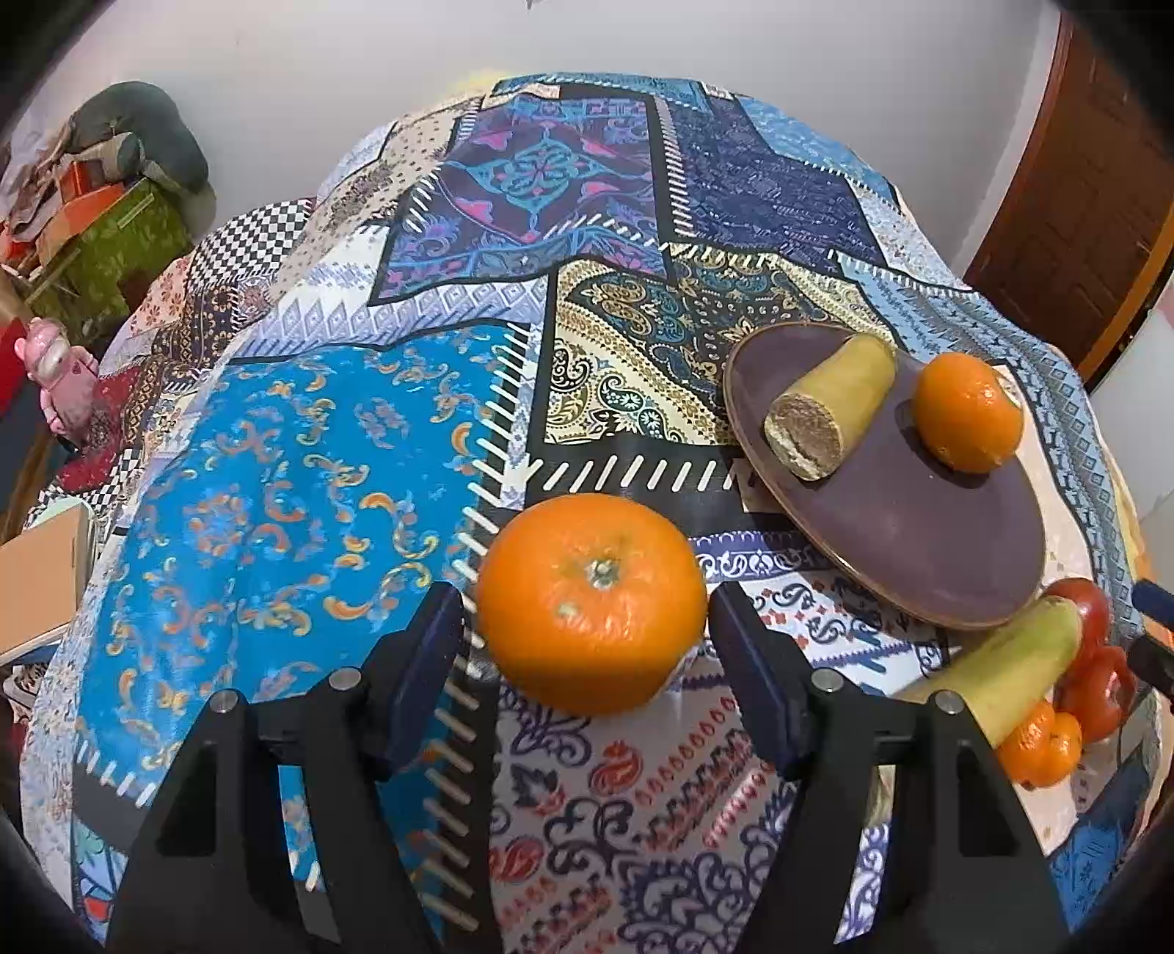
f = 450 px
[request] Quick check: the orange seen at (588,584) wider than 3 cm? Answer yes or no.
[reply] yes
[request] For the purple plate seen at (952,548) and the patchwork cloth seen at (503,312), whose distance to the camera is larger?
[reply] the patchwork cloth
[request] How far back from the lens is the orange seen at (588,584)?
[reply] roughly 10.1 cm
